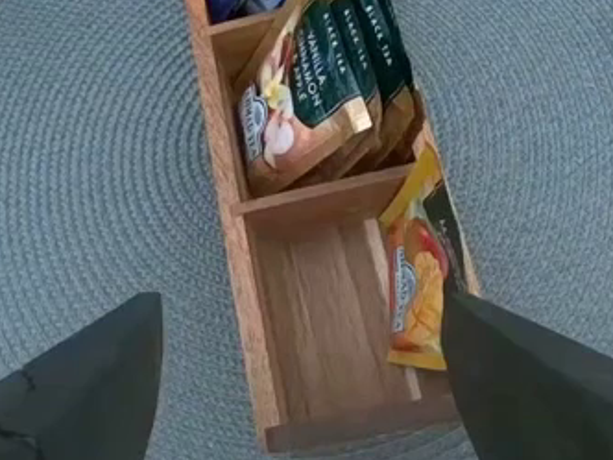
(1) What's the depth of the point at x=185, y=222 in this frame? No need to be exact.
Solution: 27 centimeters, roughly.
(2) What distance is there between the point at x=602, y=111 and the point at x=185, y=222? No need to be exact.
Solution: I get 19 centimeters.
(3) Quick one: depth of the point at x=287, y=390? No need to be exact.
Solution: Maybe 23 centimeters.
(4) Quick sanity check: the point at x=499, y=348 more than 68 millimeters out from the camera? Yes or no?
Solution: yes
